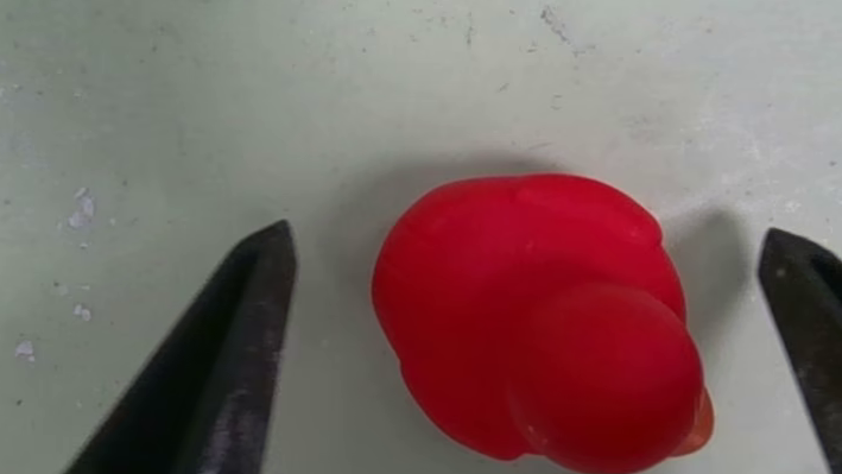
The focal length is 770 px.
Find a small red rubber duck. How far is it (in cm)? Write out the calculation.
Position in the image: (526, 289)
Edges: (497, 177), (571, 468)
Size in the image = sqrt((571 - 497)**2 + (468 - 177)**2) = 300 px
True size ~ 4.3 cm
Distance from the camera = focal length * true size / size in the image = 770 * 4.3 / 300 = 11.0 cm
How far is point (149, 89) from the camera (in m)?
0.127
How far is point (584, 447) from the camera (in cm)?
9.7
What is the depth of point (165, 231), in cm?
13.1
